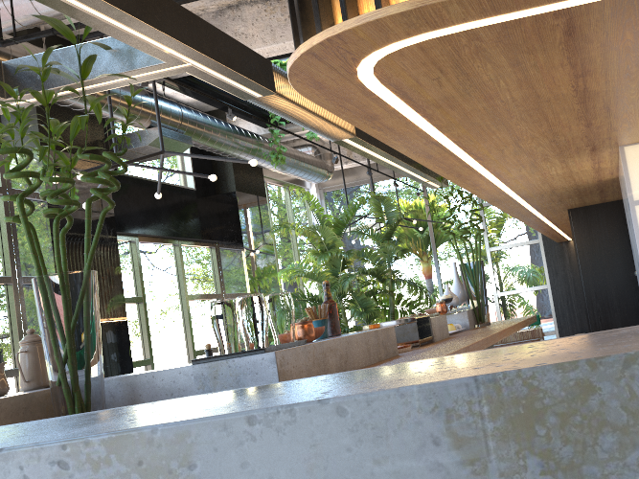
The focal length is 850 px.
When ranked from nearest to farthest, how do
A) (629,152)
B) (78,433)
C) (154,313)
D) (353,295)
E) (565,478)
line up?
(565,478) → (78,433) → (629,152) → (154,313) → (353,295)

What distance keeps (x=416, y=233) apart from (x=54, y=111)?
8.19 meters

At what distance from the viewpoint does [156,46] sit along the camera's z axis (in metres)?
3.09

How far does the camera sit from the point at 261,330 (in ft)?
10.0

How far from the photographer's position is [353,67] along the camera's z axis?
2.64 m

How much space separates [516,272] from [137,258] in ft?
23.6

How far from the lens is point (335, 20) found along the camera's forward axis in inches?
96.6

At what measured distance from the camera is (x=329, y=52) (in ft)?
8.08

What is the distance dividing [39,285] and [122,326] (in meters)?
6.06

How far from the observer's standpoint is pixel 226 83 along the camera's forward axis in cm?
363

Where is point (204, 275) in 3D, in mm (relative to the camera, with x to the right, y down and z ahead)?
(-1479, 468, 11655)

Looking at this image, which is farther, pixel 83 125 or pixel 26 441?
pixel 83 125

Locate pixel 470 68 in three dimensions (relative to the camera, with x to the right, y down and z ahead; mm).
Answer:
(502, -574, 2802)

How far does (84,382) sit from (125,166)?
0.72 meters

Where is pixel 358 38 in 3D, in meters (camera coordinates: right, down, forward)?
(0.11, -0.56, 2.37)

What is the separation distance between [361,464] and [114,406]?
8.67 feet

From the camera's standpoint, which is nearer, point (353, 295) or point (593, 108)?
point (593, 108)

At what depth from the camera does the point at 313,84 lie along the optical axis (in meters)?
2.78

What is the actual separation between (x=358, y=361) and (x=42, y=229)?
5.14 metres

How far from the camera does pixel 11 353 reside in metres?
8.08

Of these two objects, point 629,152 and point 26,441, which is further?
point 629,152

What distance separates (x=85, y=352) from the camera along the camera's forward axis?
9.72ft

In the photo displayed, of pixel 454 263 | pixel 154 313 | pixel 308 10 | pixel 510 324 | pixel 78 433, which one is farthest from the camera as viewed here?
pixel 154 313
